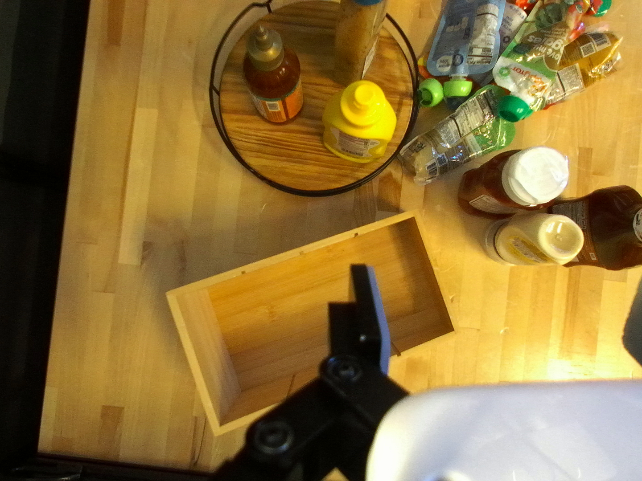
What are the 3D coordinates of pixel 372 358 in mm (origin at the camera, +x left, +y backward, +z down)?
(-12, -110, 28)

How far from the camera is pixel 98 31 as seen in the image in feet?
1.928

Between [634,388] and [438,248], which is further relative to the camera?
[438,248]

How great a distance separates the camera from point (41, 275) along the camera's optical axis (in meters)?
0.768

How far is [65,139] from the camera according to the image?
802mm

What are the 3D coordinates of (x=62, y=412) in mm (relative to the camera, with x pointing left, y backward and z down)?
(318, -570, 212)

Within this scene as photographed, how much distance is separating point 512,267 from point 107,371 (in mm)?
512

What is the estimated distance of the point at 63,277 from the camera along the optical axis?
0.577 metres

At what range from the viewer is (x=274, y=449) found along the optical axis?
0.091 metres

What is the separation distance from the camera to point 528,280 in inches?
22.38

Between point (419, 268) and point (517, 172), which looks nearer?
point (517, 172)

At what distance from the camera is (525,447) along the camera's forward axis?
7.0cm

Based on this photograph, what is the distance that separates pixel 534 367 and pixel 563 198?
209 mm

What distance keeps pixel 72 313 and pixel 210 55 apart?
14.29 inches

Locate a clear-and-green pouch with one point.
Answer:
(462, 139)

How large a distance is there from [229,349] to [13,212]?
419 mm

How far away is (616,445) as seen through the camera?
70 mm

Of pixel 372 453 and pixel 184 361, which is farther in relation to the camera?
pixel 184 361
